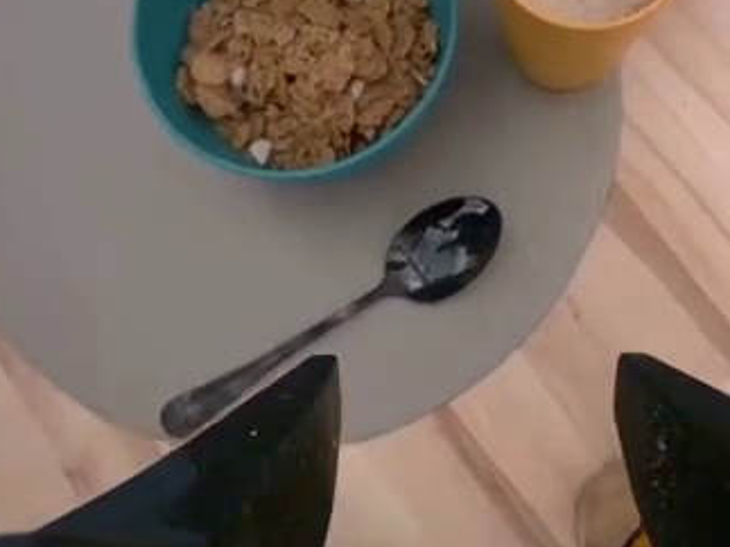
**Which of the gripper's sides, right or left, faces the cup from the wrist camera's view?**
right

**Were the cup dragged directly away from the gripper, would it drift right or left in this view?**
right

